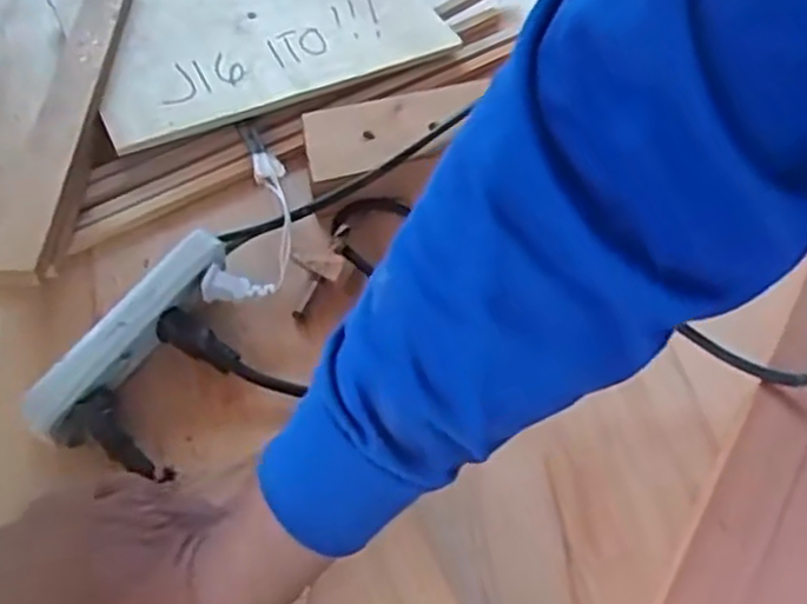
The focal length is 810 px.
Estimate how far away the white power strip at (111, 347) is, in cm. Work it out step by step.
Opposite edges: (32, 429), (223, 242)
Real size ≈ 15.7 cm
Size in pixels = sqrt((223 - 32)^2 + (429 - 242)^2) = 267 px
Depth = focal length * real size / size in pixels = 810 * 15.7 / 267 = 47.6 cm
